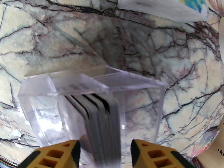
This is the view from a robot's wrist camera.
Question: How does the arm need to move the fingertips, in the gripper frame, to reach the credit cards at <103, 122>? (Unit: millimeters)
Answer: left: 4 / up: 30 / back: 11

